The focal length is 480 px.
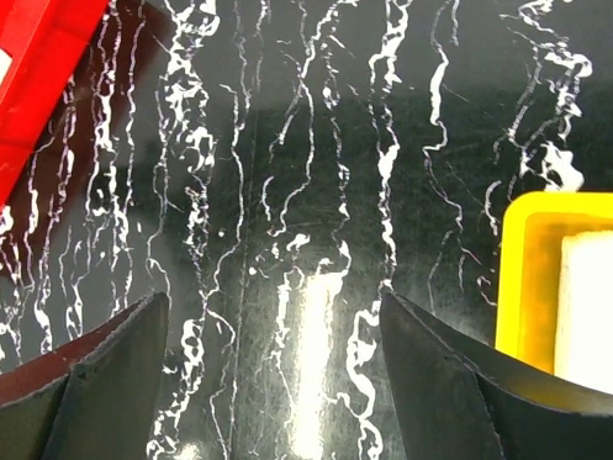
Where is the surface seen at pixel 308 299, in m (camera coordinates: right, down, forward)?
(0.002, 0.060, 0.421)

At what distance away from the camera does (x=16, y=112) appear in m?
0.513

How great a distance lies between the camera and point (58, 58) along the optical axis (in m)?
0.518

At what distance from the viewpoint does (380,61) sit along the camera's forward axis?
410mm

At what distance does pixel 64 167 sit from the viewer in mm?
548

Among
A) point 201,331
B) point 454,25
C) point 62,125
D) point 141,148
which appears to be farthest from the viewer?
point 62,125

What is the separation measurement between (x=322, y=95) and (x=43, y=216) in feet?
1.200

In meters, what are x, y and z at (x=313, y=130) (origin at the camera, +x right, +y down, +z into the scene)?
(0.006, -0.088, 0.429)

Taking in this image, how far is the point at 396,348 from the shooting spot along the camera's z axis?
0.132m

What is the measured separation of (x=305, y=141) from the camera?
431 mm

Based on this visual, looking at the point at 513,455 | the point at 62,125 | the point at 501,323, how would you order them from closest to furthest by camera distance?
the point at 513,455, the point at 501,323, the point at 62,125

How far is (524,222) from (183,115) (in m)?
0.336

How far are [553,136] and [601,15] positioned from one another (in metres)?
0.088

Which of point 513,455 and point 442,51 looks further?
point 442,51

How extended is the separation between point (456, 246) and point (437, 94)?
0.397 ft

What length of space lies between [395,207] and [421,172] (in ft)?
0.114

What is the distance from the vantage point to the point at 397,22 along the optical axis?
0.406 m

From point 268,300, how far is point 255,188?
0.341ft

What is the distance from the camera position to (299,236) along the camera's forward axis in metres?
0.428

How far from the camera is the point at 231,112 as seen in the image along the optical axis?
1.519ft

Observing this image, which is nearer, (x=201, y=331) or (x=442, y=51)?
(x=442, y=51)

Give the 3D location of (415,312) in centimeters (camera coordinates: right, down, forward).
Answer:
(2.8, 2.1, 12.6)

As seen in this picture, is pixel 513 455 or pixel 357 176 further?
pixel 357 176
